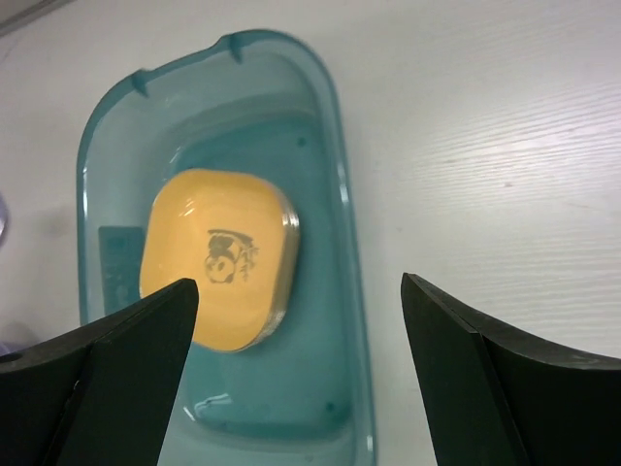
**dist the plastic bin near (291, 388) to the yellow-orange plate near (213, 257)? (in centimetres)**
13.7 cm

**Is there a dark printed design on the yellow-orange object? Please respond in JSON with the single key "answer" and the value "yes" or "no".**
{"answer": "yes"}

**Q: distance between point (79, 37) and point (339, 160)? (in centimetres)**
44.4 cm

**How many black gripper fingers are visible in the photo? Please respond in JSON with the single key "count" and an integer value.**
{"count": 2}

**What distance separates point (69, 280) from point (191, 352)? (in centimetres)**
19.9 cm

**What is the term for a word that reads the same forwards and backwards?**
Such a word is called a palindrome.

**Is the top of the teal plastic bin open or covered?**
Open at the top

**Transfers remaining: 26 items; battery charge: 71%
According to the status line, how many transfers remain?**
There are 26 items remaining to be transferred.

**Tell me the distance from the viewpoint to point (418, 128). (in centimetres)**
31.1 cm

